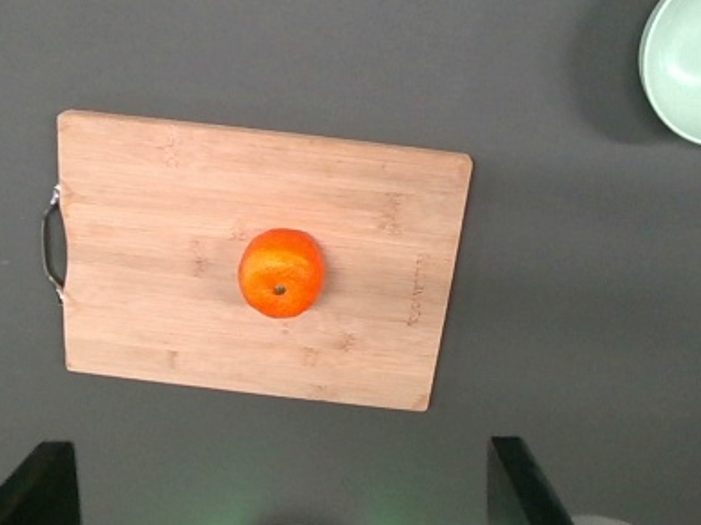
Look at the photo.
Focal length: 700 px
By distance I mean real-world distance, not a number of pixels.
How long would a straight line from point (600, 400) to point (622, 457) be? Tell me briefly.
Around 67 mm, point to point.
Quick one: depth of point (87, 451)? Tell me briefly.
Close to 679 mm.
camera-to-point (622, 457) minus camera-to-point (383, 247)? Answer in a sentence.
That's about 89 mm.
